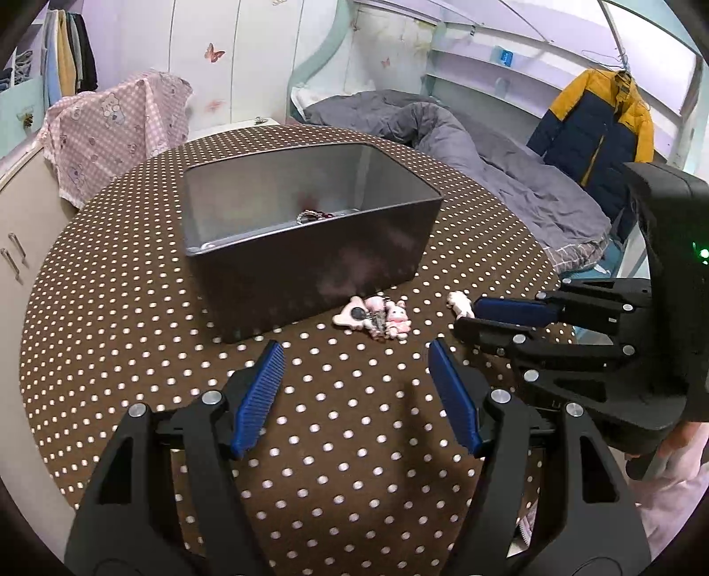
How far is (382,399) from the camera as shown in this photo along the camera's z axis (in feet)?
0.428

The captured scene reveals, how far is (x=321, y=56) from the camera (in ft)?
4.397

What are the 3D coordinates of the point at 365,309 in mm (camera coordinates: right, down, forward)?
(6, 22, 164)

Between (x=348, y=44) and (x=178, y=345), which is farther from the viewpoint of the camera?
(x=348, y=44)

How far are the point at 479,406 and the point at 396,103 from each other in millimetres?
1697

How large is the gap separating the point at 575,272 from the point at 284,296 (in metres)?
0.875

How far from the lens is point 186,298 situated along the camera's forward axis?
0.506ft

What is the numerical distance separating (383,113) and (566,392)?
1.444 m

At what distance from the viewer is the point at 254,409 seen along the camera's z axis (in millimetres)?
76

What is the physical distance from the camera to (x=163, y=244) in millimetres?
185

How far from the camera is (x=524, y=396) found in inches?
3.45

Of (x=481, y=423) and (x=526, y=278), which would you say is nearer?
(x=481, y=423)

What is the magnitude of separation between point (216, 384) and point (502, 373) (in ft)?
0.548

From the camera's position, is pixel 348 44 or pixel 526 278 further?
pixel 348 44

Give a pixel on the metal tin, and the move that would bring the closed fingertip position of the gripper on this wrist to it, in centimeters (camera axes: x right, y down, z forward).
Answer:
(309, 231), offset (-1.9, -5.3, -1.5)

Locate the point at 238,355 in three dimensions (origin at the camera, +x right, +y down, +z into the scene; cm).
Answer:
(-6.4, 4.5, 13.6)

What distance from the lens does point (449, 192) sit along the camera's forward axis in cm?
31.0

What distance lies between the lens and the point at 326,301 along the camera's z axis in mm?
159
